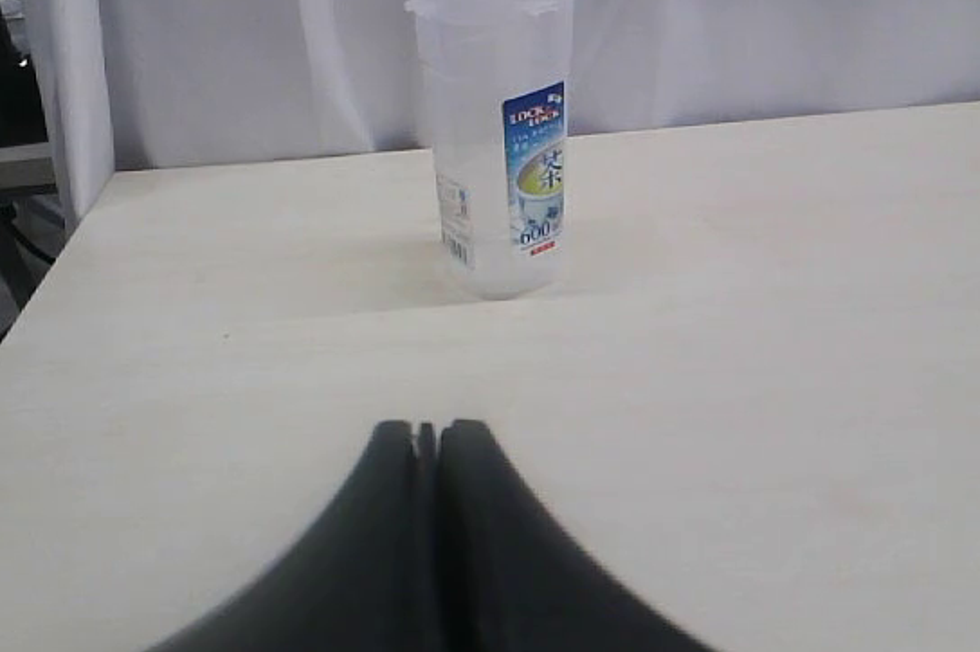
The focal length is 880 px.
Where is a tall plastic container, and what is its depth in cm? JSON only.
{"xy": [492, 18], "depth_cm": 40.8}
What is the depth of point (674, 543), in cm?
34.3
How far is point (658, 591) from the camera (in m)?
0.324
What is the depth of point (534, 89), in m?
0.432
